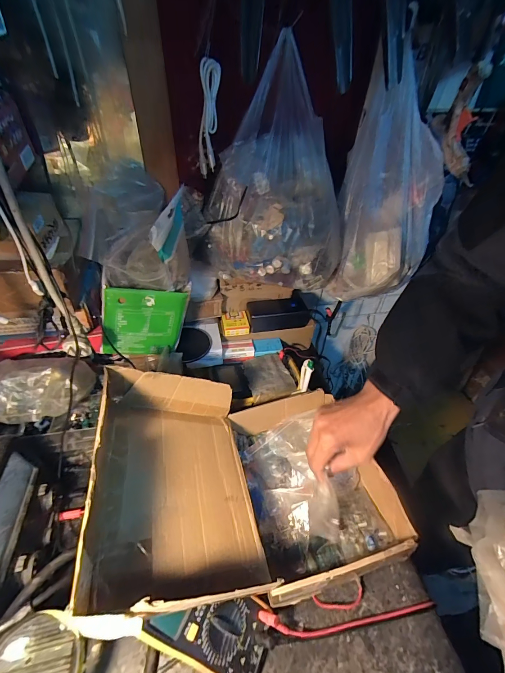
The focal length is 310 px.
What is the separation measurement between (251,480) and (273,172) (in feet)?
1.593

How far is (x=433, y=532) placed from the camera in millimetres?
602

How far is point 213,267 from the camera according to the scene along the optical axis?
1.908 ft

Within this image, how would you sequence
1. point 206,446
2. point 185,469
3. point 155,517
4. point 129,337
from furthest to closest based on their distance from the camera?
point 129,337, point 206,446, point 185,469, point 155,517

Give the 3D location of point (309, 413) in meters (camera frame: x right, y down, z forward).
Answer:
(0.105, 0.142, 0.571)

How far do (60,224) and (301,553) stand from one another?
2.156 feet

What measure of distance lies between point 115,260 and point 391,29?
47.0cm

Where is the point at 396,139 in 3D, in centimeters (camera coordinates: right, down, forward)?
(22.5, -30.9, 48.4)

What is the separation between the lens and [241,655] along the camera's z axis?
0.340 meters

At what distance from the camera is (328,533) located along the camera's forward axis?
1.299 feet

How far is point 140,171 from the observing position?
546 mm

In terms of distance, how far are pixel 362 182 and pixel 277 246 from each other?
0.616 feet

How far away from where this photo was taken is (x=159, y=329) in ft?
1.725

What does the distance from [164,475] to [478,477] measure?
0.448 metres

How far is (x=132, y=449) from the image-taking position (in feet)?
1.291

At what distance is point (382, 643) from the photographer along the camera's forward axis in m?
0.374

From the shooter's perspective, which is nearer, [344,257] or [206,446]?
[206,446]

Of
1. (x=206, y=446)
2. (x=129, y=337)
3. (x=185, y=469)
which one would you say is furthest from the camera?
(x=129, y=337)

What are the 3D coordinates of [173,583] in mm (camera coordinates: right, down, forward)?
(-78, 243, 303)

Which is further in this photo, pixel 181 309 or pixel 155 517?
pixel 181 309

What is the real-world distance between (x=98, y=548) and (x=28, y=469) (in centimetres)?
18.7

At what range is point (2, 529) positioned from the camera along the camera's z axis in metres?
0.357

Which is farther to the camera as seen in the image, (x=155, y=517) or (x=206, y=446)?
(x=206, y=446)
